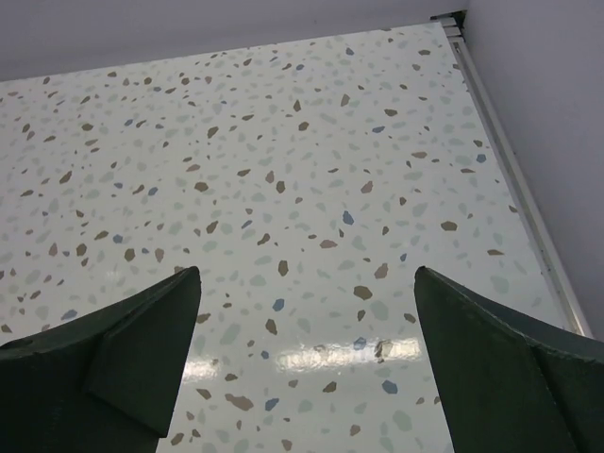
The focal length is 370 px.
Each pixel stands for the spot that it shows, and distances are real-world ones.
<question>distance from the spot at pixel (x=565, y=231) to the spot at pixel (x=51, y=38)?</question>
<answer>A string stretched from the spot at pixel (x=565, y=231) to the spot at pixel (x=51, y=38) would measure 86.9 cm.</answer>
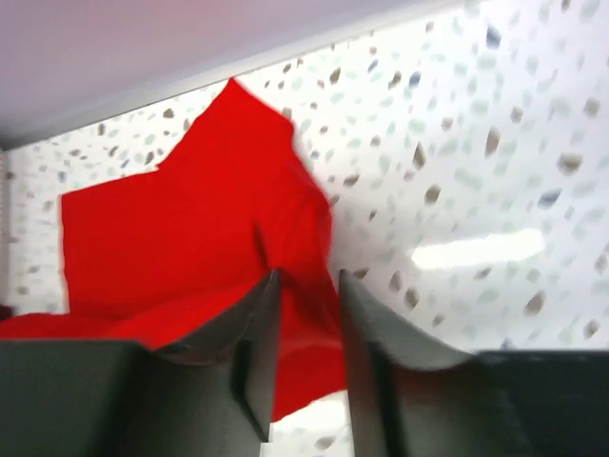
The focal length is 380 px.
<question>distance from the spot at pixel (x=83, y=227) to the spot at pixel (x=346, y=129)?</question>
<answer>A string stretched from the spot at pixel (x=83, y=227) to the spot at pixel (x=346, y=129) would measure 42.0 cm.</answer>
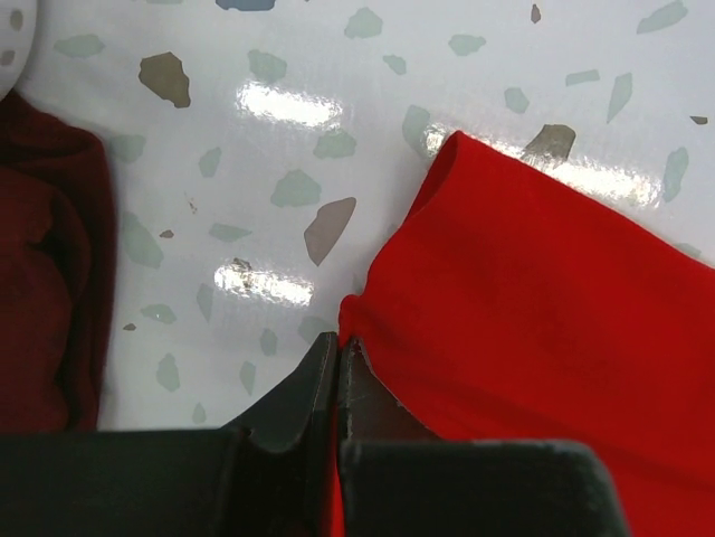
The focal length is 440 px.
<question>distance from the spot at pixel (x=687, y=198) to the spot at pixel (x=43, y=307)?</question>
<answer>A string stretched from the spot at pixel (x=687, y=198) to the spot at pixel (x=43, y=307) would measure 22.1 cm.</answer>
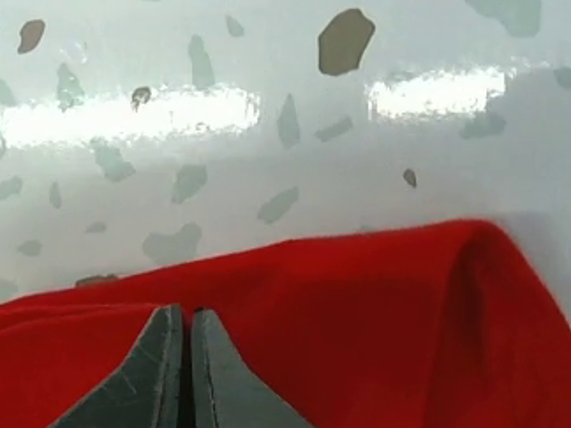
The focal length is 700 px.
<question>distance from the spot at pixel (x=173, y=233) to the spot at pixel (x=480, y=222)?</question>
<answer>A string stretched from the spot at pixel (x=173, y=233) to the spot at pixel (x=480, y=222) would measure 9.6 cm.</answer>
